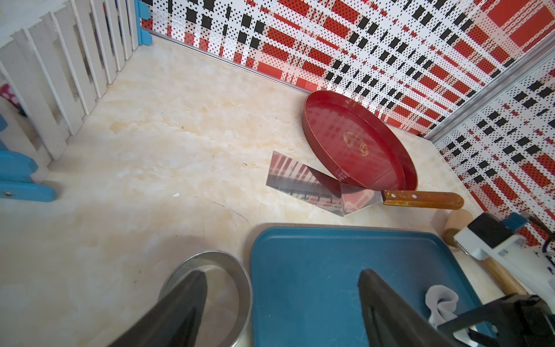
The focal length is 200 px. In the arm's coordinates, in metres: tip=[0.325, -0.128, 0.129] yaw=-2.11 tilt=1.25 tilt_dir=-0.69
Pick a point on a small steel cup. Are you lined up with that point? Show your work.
Small steel cup: at (241, 297)
Going straight down, the gripper lands at: (227, 318)
Gap right in the image ≈ 0.009 m
Gap up in the image ≈ 0.014 m
Image right, in the arm's axes = (cos(yaw), sin(yaw)) = (cos(-2.11), sin(-2.11)) = (-0.513, -0.858)
Image up, in the arm's axes = (-sin(yaw), cos(yaw)) = (0.858, -0.513)
Move = gap right × image right + gap up × image up = 0.009 × (-0.513, -0.858) + 0.014 × (0.858, -0.513) = (0.007, -0.015) m
Goal = tip + move = (0.325, -0.128) + (0.007, -0.015) = (0.332, -0.143) m
Length of the move = √(0.007² + (-0.015)²) = 0.017 m
Lined up (within 0.02 m)? 0.017 < 0.02, so yes
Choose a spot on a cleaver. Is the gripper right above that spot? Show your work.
Cleaver: at (306, 183)
Going straight down, the gripper lands at: (227, 318)
Gap right in the image ≈ 0.096 m
Gap up in the image ≈ 0.171 m
Image right, in the arm's axes = (cos(yaw), sin(yaw)) = (cos(-2.11), sin(-2.11)) = (-0.513, -0.858)
Image up, in the arm's axes = (-sin(yaw), cos(yaw)) = (0.858, -0.513)
Move = gap right × image right + gap up × image up = 0.096 × (-0.513, -0.858) + 0.171 × (0.858, -0.513) = (0.097, -0.170) m
Goal = tip + move = (0.325, -0.128) + (0.097, -0.170) = (0.422, -0.298) m
Length of the move = √(0.097² + (-0.170)²) = 0.196 m
Lined up (within 0.02 m)? 0.196 ≥ 0.02, so no
